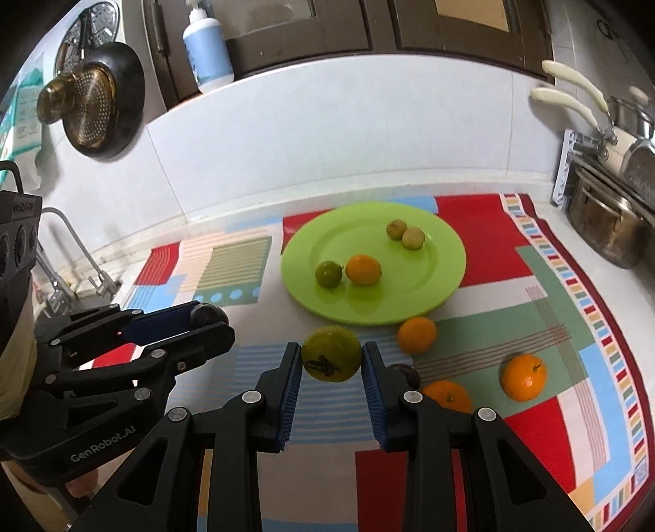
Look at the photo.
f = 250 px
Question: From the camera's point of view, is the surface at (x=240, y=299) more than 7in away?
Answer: Yes

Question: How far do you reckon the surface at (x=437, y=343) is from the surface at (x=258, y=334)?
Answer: 7.1in

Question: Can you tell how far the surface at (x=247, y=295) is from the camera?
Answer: 11.8in

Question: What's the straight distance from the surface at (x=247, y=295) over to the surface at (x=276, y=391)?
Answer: 9.2in

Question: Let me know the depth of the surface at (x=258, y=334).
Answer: 10.0in

